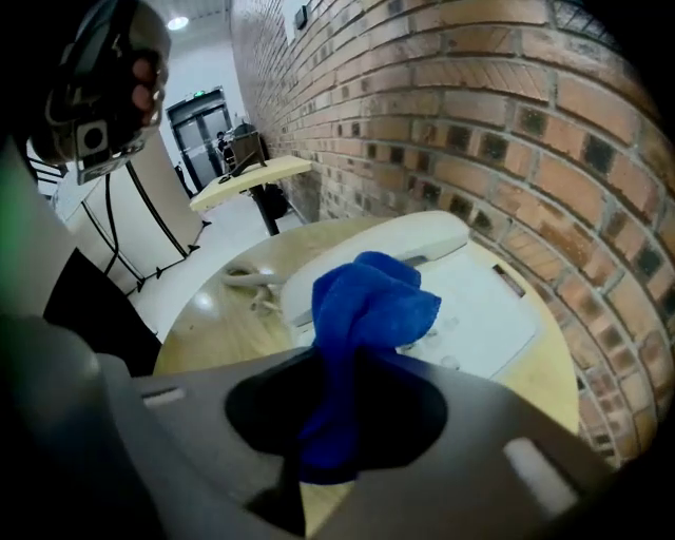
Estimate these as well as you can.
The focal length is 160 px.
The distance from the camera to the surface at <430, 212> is 0.149 m.
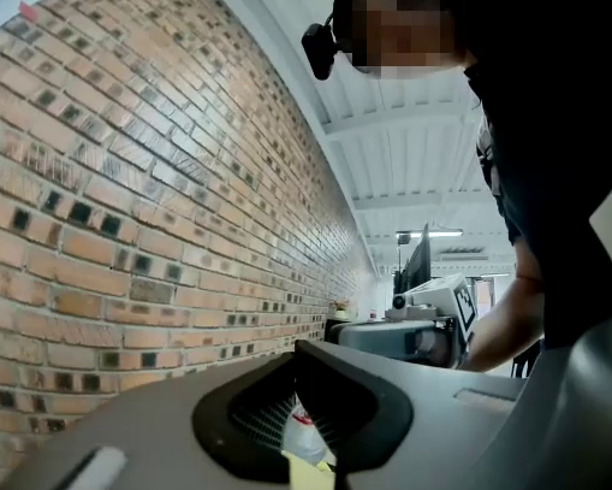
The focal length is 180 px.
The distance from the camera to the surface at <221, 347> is 0.546 m.
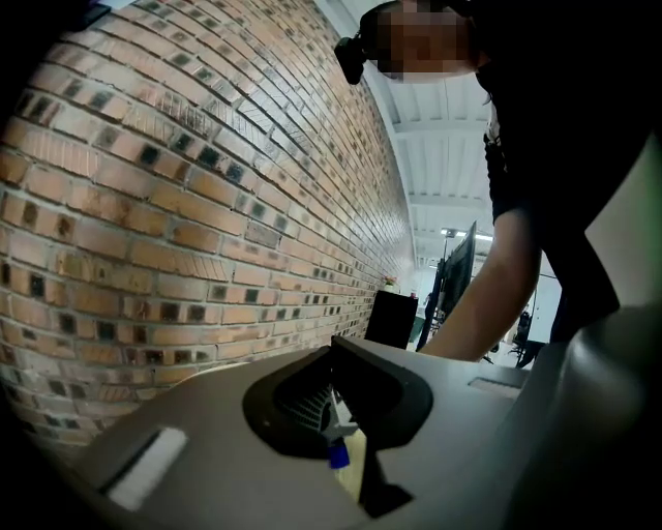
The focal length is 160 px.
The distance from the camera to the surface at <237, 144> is 0.309 m.
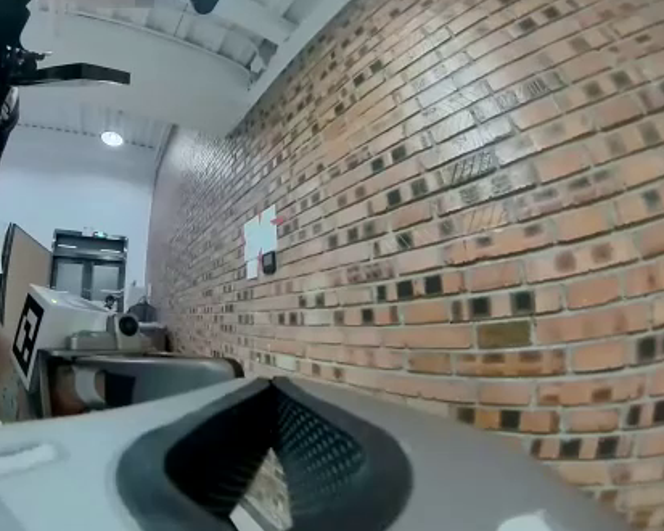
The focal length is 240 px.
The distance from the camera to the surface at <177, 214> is 2.442 m.
